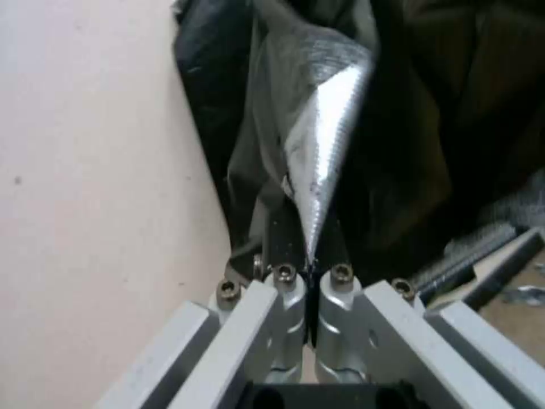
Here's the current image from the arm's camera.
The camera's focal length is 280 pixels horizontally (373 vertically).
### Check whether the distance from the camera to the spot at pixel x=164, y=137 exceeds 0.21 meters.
yes

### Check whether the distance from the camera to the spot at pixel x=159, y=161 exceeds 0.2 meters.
yes

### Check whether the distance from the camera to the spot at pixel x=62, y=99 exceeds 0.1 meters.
yes

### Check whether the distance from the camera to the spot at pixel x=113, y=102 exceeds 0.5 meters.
no

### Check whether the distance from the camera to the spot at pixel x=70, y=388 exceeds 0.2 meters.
yes

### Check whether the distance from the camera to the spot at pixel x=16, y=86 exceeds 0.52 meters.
no

